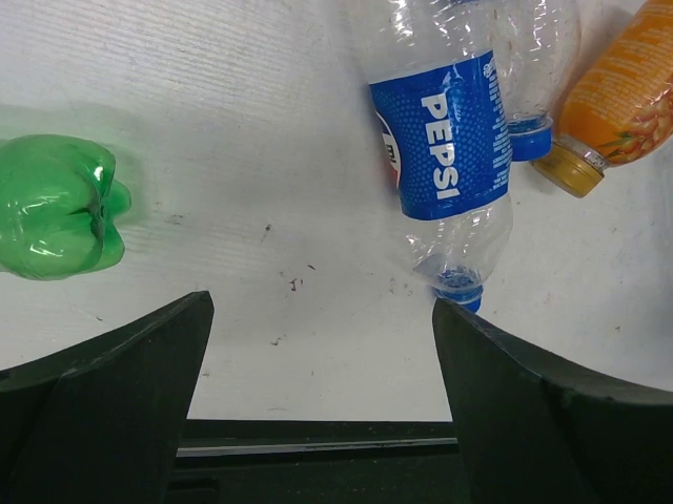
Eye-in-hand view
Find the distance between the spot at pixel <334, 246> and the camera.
26.7 centimetres
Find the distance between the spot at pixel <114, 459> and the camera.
8.7 centimetres
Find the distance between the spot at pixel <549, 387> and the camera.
7.0 centimetres
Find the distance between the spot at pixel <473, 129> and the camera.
20.3 centimetres
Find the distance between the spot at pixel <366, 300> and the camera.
28.8 centimetres
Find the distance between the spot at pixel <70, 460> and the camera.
7.3 centimetres
